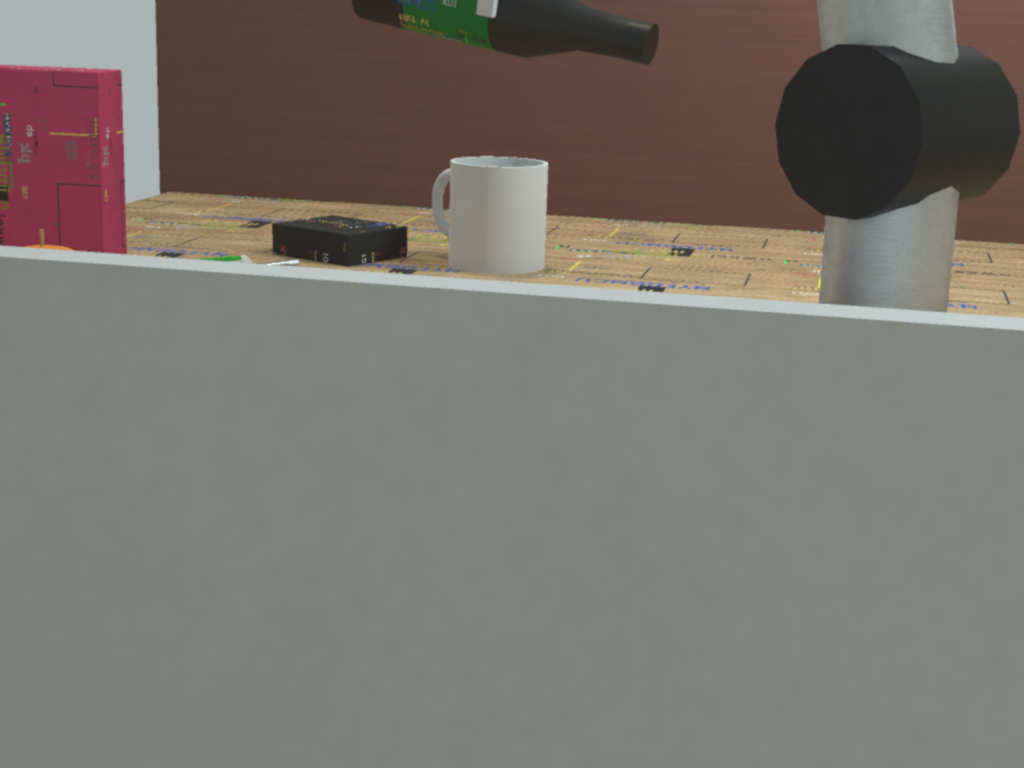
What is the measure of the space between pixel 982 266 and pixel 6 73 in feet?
2.900

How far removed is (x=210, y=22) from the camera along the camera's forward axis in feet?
5.744

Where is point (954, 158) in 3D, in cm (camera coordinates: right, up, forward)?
(25.5, 13.0, 90.9)

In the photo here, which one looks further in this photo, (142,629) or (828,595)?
(142,629)

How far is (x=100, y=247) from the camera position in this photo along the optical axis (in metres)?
1.072

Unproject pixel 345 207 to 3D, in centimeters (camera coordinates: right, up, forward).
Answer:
(-18.2, 19.3, 172.6)

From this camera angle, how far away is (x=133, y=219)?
1.593m

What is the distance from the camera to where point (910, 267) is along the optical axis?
93.1 centimetres

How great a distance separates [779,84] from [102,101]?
2.642ft

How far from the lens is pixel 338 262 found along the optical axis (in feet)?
4.489

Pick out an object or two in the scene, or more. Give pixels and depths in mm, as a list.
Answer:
- bottle [521, 26]: 1137 mm

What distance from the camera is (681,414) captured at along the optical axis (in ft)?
1.624

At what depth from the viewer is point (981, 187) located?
960 mm

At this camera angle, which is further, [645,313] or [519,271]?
[519,271]

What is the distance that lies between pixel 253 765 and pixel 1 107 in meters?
0.647

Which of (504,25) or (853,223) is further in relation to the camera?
(504,25)

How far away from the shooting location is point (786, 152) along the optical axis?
0.943m

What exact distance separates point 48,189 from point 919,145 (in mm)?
573
